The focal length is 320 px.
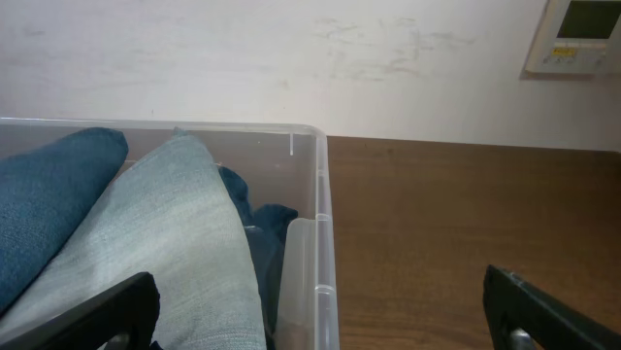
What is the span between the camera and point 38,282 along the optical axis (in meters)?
0.184

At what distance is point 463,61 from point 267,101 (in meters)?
0.361

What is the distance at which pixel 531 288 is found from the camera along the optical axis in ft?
0.242

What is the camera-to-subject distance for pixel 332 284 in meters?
0.149

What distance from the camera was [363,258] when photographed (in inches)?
13.50

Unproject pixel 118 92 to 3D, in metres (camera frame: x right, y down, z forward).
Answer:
(-0.371, -0.159, 0.615)

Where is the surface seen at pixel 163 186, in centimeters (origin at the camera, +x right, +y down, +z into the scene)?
(-10.7, 0.9, 23.4)

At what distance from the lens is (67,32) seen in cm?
56.6

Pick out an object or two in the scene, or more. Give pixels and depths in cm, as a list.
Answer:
- wall controller (582, 34): 51.2 cm

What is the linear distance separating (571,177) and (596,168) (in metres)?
0.077

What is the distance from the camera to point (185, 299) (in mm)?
162

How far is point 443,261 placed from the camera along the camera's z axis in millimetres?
343

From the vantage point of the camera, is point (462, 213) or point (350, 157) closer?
point (462, 213)

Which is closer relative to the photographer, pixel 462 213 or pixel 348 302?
pixel 348 302

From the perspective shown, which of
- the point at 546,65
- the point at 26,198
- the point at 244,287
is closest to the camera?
the point at 244,287

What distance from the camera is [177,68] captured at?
0.586 metres

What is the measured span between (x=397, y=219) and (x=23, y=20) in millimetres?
725

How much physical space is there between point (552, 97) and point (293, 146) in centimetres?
54.6
